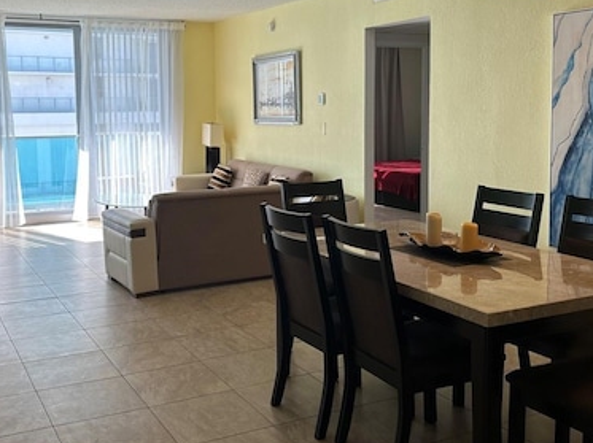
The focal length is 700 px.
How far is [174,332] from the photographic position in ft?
14.0

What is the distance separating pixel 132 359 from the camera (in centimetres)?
383

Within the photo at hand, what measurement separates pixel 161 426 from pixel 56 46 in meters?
6.50

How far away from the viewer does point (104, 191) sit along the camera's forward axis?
8.40m

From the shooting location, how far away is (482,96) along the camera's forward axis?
192 inches

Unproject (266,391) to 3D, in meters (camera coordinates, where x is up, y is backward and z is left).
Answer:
(-0.81, -3.44, 0.15)

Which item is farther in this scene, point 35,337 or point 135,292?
point 135,292

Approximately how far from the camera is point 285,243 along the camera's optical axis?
117 inches

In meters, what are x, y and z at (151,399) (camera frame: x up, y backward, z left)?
(-0.84, -3.33, 0.69)

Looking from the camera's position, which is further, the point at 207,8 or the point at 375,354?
the point at 207,8

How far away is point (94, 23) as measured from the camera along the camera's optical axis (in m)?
7.98

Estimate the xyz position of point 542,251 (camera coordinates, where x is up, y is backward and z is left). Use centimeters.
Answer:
(-12, -310, -106)

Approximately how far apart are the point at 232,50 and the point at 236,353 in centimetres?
527

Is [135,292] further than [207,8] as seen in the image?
No

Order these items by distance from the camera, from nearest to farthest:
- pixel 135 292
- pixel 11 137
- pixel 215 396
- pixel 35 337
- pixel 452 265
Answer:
pixel 452 265 → pixel 215 396 → pixel 35 337 → pixel 135 292 → pixel 11 137

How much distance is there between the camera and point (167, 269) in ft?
16.6

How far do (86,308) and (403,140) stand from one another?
604 cm

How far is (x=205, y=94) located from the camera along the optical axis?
8.91 meters

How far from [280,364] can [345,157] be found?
340 cm

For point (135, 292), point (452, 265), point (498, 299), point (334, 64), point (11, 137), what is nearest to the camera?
point (498, 299)

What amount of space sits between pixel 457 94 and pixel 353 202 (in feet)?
4.25

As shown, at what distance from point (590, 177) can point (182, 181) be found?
15.8 ft

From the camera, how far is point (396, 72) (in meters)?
9.63
